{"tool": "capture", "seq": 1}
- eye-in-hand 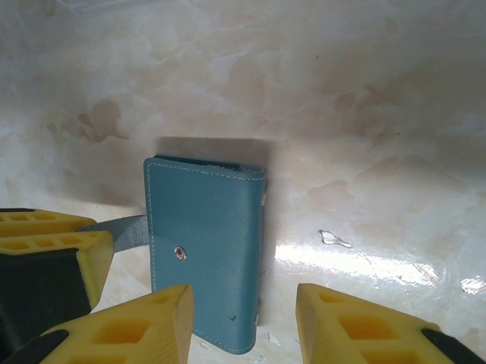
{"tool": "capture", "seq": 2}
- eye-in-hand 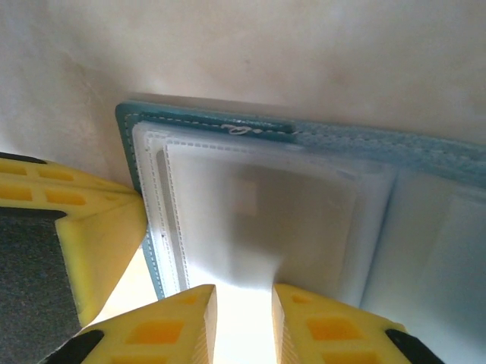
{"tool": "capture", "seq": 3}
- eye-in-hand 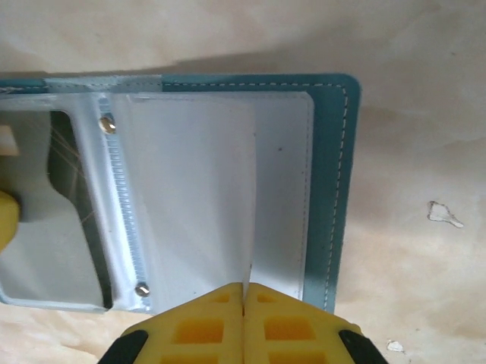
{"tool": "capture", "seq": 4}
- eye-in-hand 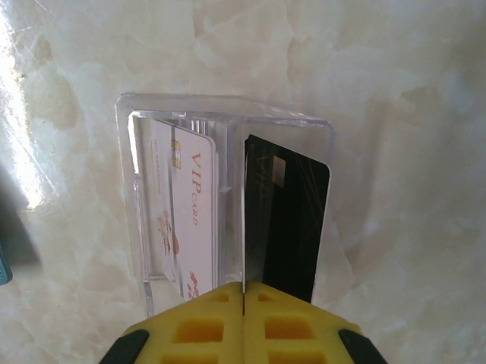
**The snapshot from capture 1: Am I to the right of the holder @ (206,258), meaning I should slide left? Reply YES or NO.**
YES.

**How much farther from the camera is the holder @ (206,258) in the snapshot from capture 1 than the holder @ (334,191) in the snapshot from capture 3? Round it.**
0.05 m.

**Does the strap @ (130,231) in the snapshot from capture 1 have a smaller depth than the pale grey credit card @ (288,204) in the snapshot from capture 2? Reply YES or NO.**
NO.

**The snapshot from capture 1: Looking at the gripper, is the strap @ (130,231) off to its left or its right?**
Left.

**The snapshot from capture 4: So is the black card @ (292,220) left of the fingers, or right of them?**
Right.

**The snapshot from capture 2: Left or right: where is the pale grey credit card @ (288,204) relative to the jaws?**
Right.

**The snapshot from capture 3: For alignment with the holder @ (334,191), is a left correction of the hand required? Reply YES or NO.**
NO.

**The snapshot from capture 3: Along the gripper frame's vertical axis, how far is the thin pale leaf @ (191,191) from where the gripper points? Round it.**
Up 0.02 m.

